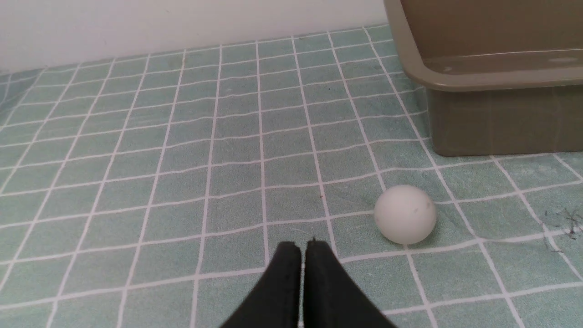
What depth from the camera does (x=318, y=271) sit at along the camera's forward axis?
95 mm

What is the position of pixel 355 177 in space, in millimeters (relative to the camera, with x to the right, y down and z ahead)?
(51, 7, 336)

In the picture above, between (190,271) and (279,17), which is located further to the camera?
(279,17)

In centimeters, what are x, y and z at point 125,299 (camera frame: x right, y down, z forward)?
(-11.0, 8.5, 27.0)

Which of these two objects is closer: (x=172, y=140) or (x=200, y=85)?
(x=172, y=140)

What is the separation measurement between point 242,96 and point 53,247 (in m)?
0.234

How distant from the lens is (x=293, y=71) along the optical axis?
484 mm

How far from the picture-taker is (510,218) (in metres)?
0.289

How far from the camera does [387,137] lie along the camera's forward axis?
0.372m

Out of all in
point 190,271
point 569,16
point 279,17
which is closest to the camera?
point 190,271

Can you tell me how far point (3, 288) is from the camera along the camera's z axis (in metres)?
0.285

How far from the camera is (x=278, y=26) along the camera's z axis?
0.556m

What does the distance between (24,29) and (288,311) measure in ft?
2.004

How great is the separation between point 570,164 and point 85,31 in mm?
565

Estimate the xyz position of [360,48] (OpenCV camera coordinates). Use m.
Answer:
(0.083, -0.149, 0.512)

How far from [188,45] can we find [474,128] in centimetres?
40.6

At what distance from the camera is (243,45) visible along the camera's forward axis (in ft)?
1.810

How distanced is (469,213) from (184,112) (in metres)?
0.298

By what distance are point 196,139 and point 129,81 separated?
168mm

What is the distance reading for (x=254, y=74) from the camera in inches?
19.22

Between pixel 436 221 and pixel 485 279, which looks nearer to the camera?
pixel 485 279

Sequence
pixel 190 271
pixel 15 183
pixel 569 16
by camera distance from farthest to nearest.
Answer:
1. pixel 569 16
2. pixel 15 183
3. pixel 190 271

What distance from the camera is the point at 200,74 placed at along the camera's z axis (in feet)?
1.646
